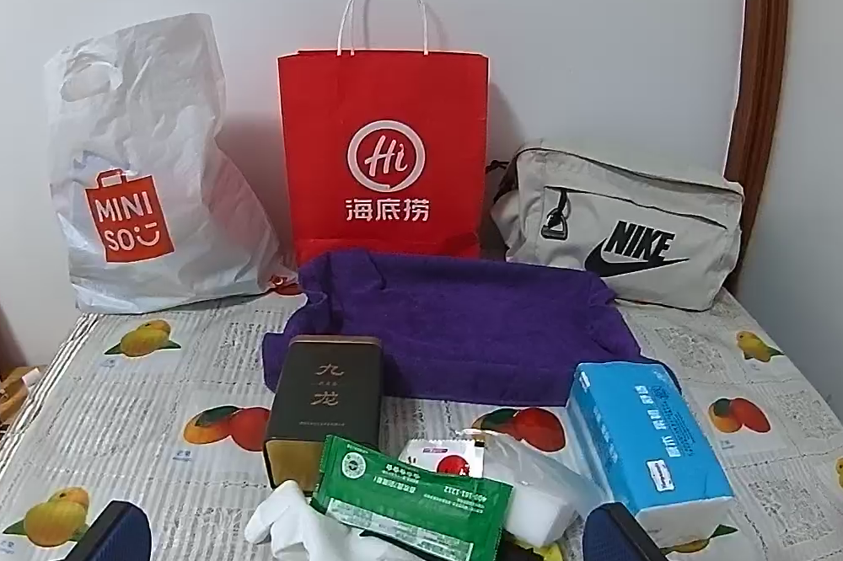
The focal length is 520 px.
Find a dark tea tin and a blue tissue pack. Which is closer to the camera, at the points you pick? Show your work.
Dark tea tin: at (327, 402), depth ≈ 36.9 cm
Blue tissue pack: at (647, 444), depth ≈ 33.5 cm
Depths: 33.5 < 36.9
Answer: blue tissue pack
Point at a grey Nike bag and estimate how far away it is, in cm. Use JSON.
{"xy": [622, 233], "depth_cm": 56.7}
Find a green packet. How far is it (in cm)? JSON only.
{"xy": [411, 513], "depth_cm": 30.8}
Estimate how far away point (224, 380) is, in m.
0.49
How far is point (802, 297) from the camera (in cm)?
59.4
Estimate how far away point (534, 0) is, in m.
0.55
